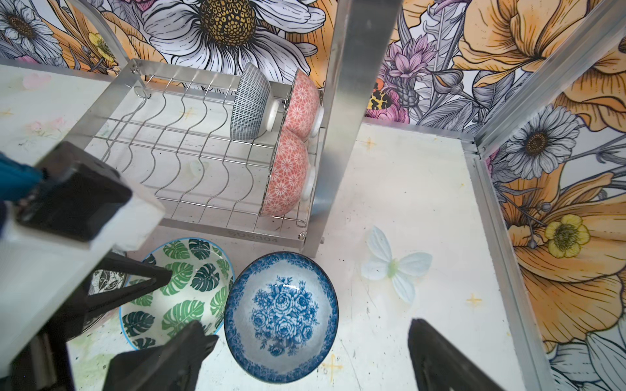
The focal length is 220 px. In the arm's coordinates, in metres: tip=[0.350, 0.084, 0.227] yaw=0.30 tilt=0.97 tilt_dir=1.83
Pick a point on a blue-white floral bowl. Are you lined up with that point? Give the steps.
Blue-white floral bowl: at (281, 319)
Where the gripper would land if lowered straight down: (295, 333)
Offset right in the picture ≈ -0.017 m
Offset up in the picture ≈ 0.014 m
Picture right, in the arm's axes = (cos(yaw), sin(yaw)) = (cos(0.30), sin(0.30)) = (0.955, 0.296)
Picture up, in the arm's axes = (-sin(yaw), cos(yaw)) = (-0.296, 0.955)
Move = offset right * picture right + offset up * picture up = -0.017 * (0.955, 0.296) + 0.014 * (-0.296, 0.955) = (-0.020, 0.008) m
Target = tip + move = (0.350, 0.084) + (-0.020, 0.008) = (0.330, 0.092) m
Distance to move = sqrt((-0.020)^2 + 0.008^2) = 0.022 m
Lined up (within 0.02 m)? 0.022 >= 0.02, so no
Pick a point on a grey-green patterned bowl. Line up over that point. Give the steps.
Grey-green patterned bowl: at (192, 299)
Where the gripper would land if lowered straight down: (295, 333)
Offset right in the picture ≈ -0.135 m
Offset up in the picture ≈ 0.039 m
Picture right, in the arm's axes = (cos(yaw), sin(yaw)) = (cos(0.30), sin(0.30)) = (0.955, 0.296)
Picture up, in the arm's axes = (-sin(yaw), cos(yaw)) = (-0.296, 0.955)
Move = offset right * picture right + offset up * picture up = -0.135 * (0.955, 0.296) + 0.039 * (-0.296, 0.955) = (-0.140, -0.003) m
Target = tip + move = (0.350, 0.084) + (-0.140, -0.003) = (0.210, 0.081) m
Distance to move = sqrt((-0.140)^2 + (-0.003)^2) = 0.140 m
Lined up already (within 0.02 m)? 0.140 >= 0.02, so no
